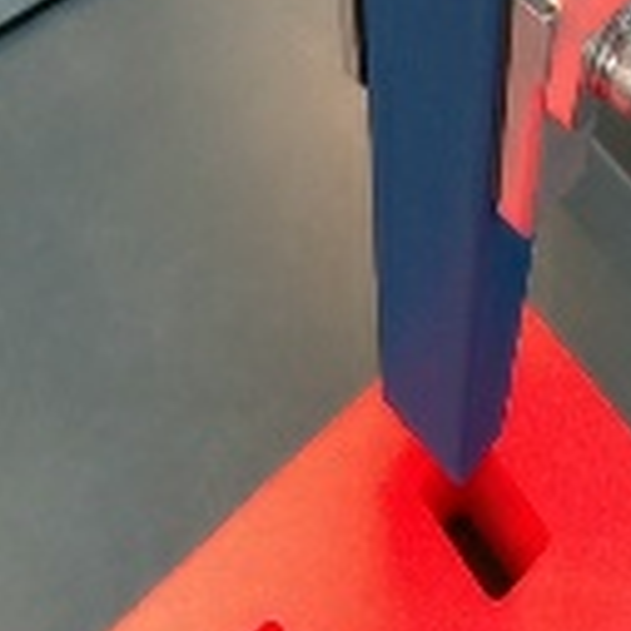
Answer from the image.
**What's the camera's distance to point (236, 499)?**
289mm

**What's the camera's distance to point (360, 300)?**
318mm

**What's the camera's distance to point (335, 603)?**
221mm

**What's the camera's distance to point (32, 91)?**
380mm

